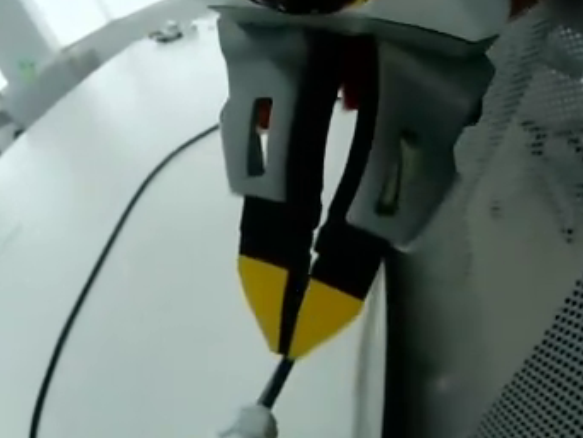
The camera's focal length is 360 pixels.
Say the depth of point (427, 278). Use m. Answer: about 0.256 m
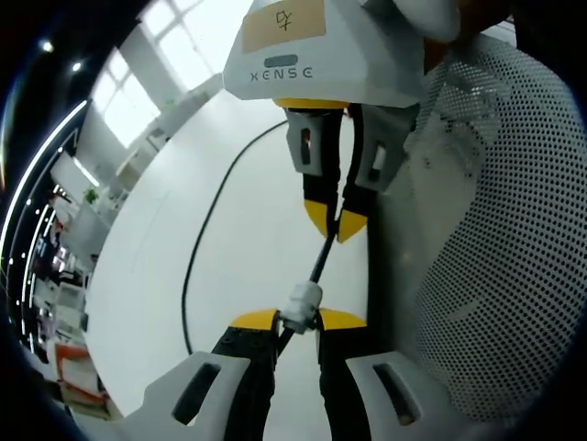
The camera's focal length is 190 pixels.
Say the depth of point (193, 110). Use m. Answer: about 1.330 m
